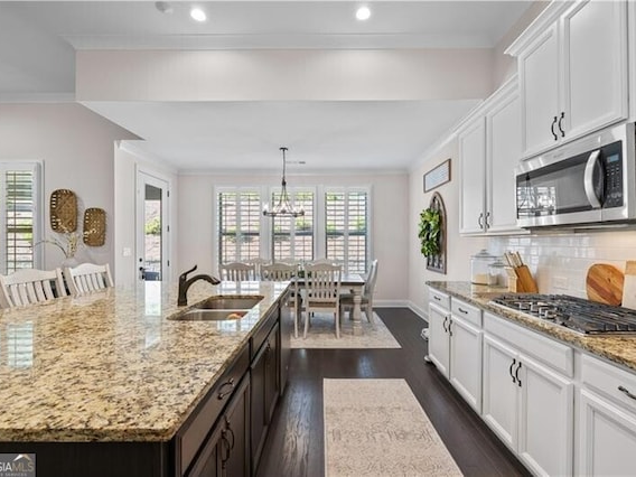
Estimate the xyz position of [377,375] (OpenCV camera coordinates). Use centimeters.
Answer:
(59, 135, 345)

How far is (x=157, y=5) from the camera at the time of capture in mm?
2911

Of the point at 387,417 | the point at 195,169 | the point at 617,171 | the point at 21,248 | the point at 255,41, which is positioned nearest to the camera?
the point at 617,171

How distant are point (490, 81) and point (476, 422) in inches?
120

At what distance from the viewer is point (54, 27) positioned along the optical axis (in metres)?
3.24

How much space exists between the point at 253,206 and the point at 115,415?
20.9ft

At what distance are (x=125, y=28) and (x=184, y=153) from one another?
2441mm

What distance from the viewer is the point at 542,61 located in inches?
84.8

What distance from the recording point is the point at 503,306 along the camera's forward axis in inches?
84.9

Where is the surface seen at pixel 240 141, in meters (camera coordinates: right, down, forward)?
(-1.07, -1.34, 4.87)

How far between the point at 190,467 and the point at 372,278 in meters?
4.48

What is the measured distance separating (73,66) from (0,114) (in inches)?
69.5

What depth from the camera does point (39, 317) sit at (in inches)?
71.2

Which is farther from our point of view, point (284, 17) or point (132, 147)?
point (132, 147)

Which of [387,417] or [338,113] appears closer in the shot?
[387,417]

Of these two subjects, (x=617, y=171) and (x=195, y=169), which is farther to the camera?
(x=195, y=169)

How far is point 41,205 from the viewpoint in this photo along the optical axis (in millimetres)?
4804

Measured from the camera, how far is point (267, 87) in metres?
3.44

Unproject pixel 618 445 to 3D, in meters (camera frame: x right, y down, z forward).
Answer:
(1.11, 0.77, 1.28)

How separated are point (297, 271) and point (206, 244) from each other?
2.81m

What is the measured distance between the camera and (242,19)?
308 cm

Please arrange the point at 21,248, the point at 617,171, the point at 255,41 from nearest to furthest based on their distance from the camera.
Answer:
1. the point at 617,171
2. the point at 255,41
3. the point at 21,248

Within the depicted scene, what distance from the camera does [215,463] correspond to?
3.72 feet
